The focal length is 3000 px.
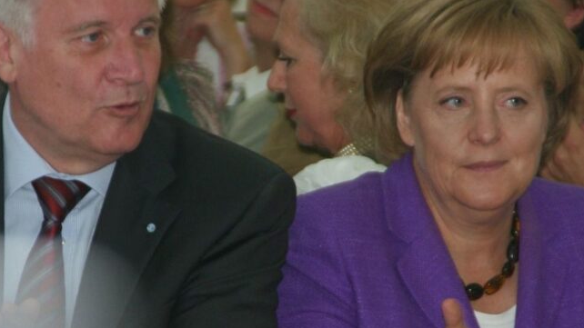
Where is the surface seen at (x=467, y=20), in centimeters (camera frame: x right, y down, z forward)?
(37, -30, 630)

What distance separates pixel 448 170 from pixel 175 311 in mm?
665

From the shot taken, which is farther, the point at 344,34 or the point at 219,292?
the point at 344,34

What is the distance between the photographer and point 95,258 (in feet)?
20.1

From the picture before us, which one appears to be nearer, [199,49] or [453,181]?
[453,181]

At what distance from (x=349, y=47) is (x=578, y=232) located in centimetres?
110

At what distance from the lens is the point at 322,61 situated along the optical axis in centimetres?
776

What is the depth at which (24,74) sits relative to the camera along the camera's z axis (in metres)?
6.18

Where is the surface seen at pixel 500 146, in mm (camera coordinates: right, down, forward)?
(440, -36, 6323)

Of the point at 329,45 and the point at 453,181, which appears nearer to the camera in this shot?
the point at 453,181

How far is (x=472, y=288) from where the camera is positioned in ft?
21.4

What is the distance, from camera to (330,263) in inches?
250

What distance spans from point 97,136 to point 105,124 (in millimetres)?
30

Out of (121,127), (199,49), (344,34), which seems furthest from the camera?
(199,49)

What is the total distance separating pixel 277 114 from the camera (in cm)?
952

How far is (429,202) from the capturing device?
6.65 metres

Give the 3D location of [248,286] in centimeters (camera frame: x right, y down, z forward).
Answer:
(-9, 25, 620)

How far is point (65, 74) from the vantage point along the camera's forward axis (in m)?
6.05

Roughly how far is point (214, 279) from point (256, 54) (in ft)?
13.9

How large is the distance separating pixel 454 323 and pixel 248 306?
427mm

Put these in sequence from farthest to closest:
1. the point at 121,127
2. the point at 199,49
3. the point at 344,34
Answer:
1. the point at 199,49
2. the point at 344,34
3. the point at 121,127

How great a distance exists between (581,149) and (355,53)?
864mm

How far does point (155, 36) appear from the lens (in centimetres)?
622
